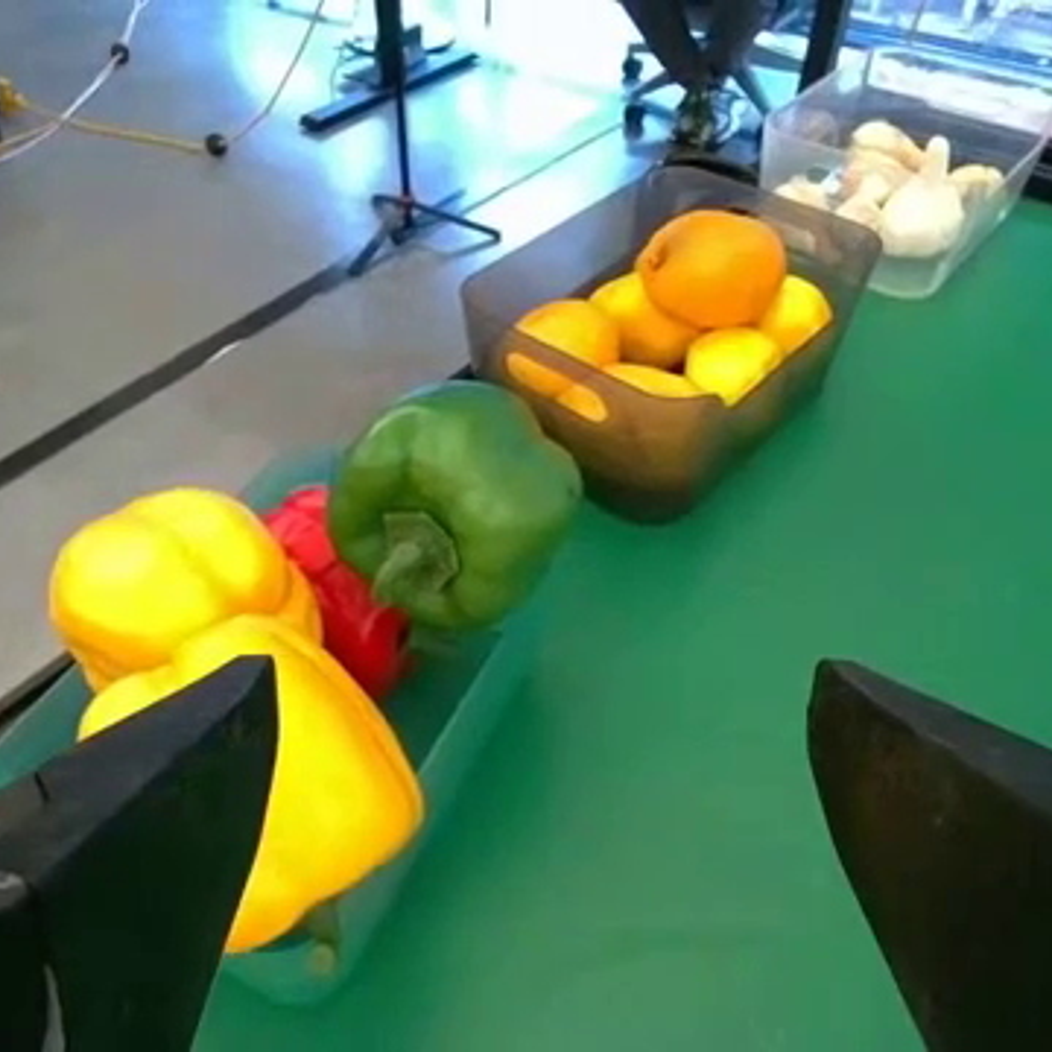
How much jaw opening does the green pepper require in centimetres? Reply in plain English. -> 7.3 centimeters or so.
